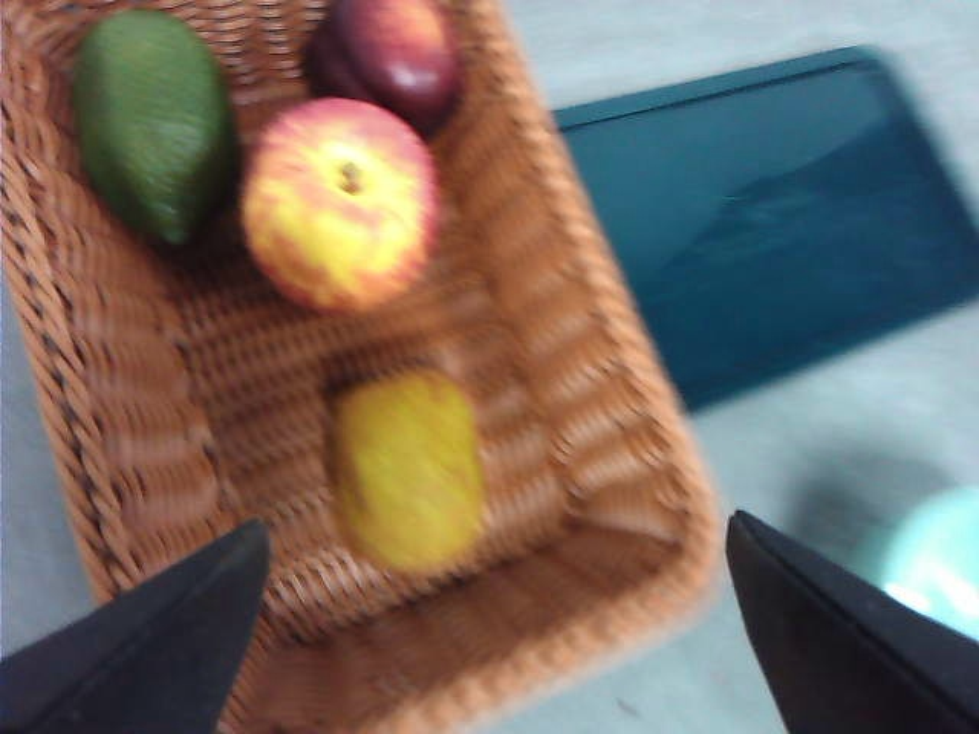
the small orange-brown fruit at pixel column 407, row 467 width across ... 5 cm
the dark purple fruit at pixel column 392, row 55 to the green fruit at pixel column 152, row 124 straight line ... 9 cm
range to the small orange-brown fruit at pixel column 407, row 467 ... 23 cm
